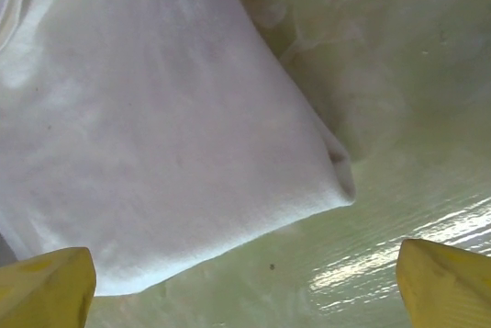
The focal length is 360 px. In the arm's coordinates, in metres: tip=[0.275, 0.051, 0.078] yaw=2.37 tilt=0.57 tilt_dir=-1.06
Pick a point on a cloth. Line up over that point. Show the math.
Cloth: at (127, 122)
Where the gripper would land: (305, 194)
Error right in the picture ≈ -0.100 m
Error up in the picture ≈ 0.012 m
Picture right, in the arm's axes = (cos(yaw), sin(yaw)) = (cos(2.37), sin(2.37)) = (-0.717, 0.697)
Picture up, in the arm's axes = (-sin(yaw), cos(yaw)) = (-0.697, -0.717)
Move = error right × picture right + error up × picture up = -0.100 × (-0.717, 0.697) + 0.012 × (-0.697, -0.717) = (0.063, -0.078) m
Goal = tip + move = (0.275, 0.051) + (0.063, -0.078) = (0.338, -0.027) m
Distance to move = √(0.063² + (-0.078)²) = 0.100 m
Lined up to begin with (within 0.02 m)? 0.100 ≥ 0.02, so no
